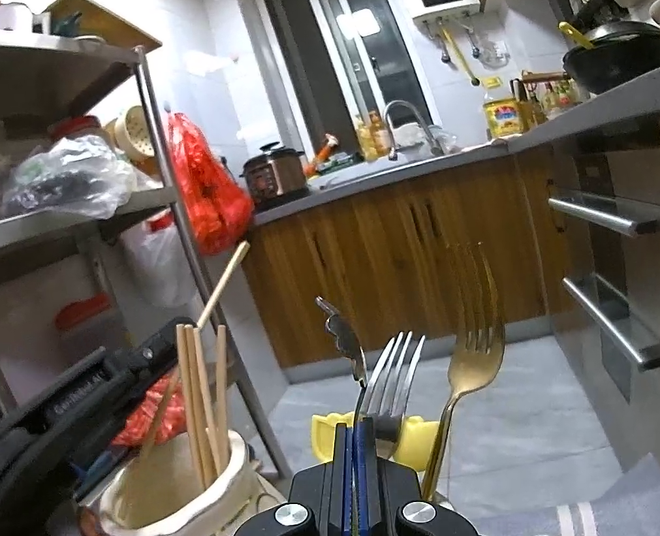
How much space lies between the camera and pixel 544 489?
734 mm

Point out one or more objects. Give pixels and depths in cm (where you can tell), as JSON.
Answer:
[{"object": "cream ceramic holder", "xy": [173, 503]}, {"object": "silver fork", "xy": [395, 375], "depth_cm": 17.7}, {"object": "thin silver utensil handle", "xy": [343, 333]}, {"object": "gold fork", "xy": [470, 356], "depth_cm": 15.4}]

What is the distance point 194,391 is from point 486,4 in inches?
82.63

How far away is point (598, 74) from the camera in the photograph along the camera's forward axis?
74.0 cm

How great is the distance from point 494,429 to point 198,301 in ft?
3.493

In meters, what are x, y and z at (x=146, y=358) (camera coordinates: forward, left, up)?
(0.178, 0.090, -0.041)

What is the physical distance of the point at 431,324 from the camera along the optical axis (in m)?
1.573

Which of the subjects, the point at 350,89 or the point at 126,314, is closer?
the point at 126,314

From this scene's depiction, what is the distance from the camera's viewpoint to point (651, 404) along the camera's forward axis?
49.0 centimetres

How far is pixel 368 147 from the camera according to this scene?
80.53 inches

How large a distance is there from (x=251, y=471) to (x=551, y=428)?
3.537 feet

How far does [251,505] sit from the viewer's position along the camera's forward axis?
149mm

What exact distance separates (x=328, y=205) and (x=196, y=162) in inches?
21.14

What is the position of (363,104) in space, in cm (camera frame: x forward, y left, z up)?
(210.9, -17.4, 92.0)

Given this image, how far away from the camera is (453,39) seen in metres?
1.743

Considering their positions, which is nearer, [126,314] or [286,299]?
[126,314]

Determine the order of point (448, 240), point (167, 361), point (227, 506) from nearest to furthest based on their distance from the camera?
point (227, 506) < point (167, 361) < point (448, 240)

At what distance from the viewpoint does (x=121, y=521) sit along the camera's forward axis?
13.7cm
